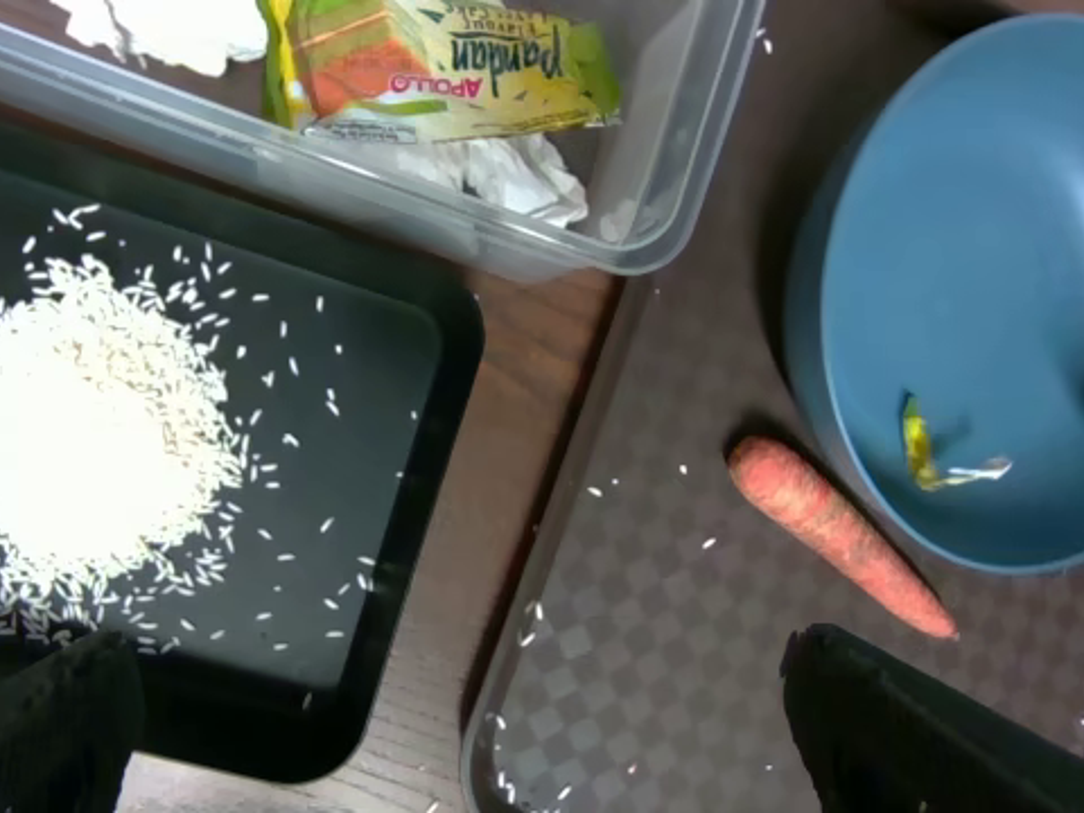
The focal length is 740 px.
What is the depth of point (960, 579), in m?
0.33
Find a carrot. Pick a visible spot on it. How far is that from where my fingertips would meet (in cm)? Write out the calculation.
Where the fingertips would meet: pixel (451, 668), depth ≈ 9.5 cm
Carrot: pixel (780, 484), depth ≈ 29.0 cm
Forward = object depth − fingertip depth = 29.0 − 9.5 = 19.5 cm
Right of the fingertips ≈ 12.9 cm
Down from the fingertips ≈ -0.4 cm
Total distance = √(forward² + right² + down²) = √(19.5² + 12.9² + (-0.4)²) = 23.4 cm
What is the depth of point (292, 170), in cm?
24.1
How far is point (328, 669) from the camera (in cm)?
29.0
